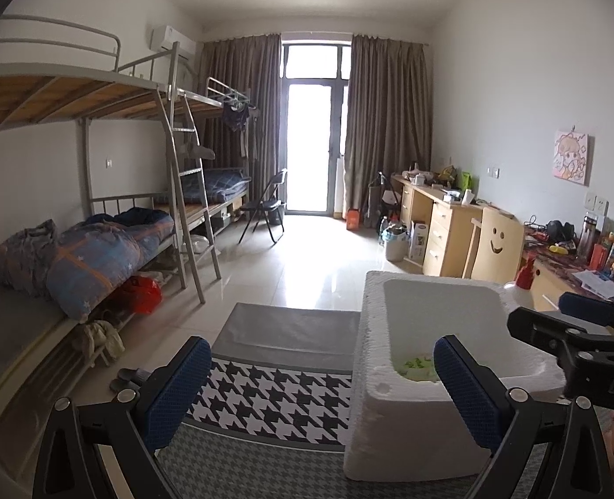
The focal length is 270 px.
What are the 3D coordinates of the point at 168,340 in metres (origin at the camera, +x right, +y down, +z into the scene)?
(-0.827, 0.528, 1.387)

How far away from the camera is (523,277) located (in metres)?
0.285

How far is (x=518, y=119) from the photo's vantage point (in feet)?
4.581

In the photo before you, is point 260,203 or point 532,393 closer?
point 532,393

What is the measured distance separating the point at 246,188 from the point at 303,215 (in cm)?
94.9

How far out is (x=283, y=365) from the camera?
36.6cm

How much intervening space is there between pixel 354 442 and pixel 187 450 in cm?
19.6

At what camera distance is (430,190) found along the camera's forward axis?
7.413 feet

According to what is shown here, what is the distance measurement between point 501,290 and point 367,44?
3.965 meters

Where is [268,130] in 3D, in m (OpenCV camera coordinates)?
(-0.533, -1.614, 3.395)

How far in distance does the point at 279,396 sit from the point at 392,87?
3.870m

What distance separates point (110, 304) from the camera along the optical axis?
1384 millimetres

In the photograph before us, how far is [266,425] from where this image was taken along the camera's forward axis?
268mm

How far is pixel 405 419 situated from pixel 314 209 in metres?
3.880

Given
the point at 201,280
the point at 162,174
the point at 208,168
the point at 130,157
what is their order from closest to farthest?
1. the point at 201,280
2. the point at 130,157
3. the point at 162,174
4. the point at 208,168

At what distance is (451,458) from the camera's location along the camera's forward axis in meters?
0.160

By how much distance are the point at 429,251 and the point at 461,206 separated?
547mm

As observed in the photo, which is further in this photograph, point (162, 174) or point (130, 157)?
point (162, 174)

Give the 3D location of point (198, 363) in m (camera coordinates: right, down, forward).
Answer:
(-0.043, 0.044, 0.092)

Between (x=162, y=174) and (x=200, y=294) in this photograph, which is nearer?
(x=200, y=294)

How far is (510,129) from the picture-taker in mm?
1515

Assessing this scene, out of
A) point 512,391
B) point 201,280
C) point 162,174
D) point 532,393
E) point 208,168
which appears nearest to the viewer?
point 512,391

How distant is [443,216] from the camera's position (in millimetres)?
1763
